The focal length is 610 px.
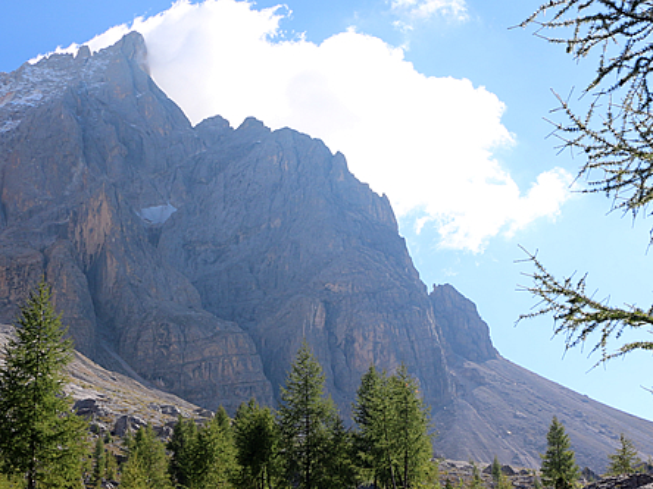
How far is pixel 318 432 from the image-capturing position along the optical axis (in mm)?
48507

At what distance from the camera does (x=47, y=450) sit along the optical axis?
2598cm

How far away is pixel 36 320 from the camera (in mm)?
27847

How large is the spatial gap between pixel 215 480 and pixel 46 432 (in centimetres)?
1404

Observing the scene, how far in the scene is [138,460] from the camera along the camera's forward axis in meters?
54.4

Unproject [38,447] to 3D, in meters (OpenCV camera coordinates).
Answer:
(-12.38, 8.76, 25.93)

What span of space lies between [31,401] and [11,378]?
1447 mm

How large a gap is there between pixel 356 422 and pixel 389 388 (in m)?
4.86

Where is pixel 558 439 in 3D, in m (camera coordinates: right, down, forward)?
(22.19, 18.85, 58.14)

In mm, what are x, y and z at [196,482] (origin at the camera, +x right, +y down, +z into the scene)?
(-8607, 15761, 39720)

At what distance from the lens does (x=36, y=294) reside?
96.6 feet

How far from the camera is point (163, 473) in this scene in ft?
192

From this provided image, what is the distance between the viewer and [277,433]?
158 ft

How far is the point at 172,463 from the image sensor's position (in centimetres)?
6090

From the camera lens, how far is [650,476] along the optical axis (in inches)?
1562

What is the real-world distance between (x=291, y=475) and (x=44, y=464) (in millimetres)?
26203
